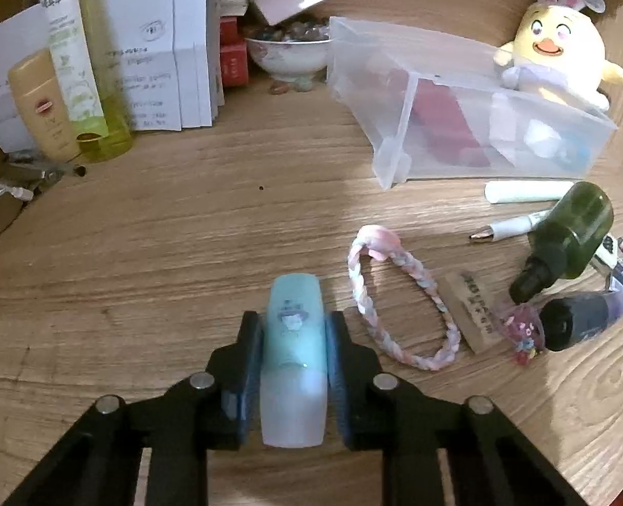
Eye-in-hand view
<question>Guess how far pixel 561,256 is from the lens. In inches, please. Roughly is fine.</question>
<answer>About 5 inches.</answer>
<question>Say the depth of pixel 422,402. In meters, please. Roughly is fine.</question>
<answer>About 0.07 meters.</answer>
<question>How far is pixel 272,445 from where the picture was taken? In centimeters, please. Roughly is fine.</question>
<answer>About 10 centimeters.</answer>
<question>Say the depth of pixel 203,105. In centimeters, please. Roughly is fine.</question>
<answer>About 22 centimeters.</answer>
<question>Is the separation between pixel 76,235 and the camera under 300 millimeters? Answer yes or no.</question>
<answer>Yes.</answer>
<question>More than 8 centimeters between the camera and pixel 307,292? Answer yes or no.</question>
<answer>Yes.</answer>
